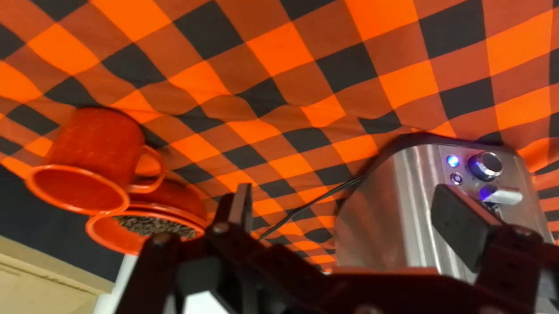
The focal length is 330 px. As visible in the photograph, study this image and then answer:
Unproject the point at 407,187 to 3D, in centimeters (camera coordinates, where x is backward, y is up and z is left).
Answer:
(-29.8, -2.8, -11.6)

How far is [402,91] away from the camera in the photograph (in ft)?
0.94

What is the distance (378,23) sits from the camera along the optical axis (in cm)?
23.8

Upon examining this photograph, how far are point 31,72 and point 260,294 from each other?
319 millimetres

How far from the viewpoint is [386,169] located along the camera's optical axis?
327mm

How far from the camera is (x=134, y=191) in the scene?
376 millimetres

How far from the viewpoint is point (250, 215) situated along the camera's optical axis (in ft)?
0.46

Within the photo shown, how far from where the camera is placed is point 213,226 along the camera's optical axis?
11.6cm

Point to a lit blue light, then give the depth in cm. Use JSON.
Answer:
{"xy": [453, 161], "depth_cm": 30.4}

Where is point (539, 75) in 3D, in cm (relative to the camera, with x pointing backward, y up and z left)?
(-26.4, 6.6, -20.9)

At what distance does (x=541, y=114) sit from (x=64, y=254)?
95.0 centimetres

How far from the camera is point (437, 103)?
296 millimetres

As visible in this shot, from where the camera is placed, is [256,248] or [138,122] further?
[138,122]

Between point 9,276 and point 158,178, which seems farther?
point 9,276

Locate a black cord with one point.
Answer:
(332, 191)

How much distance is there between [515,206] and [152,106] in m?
0.34

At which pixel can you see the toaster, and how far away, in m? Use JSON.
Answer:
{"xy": [372, 220], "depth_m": 0.339}

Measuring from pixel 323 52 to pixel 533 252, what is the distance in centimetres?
19.9

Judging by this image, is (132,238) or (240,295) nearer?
(240,295)

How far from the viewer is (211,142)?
0.37 m
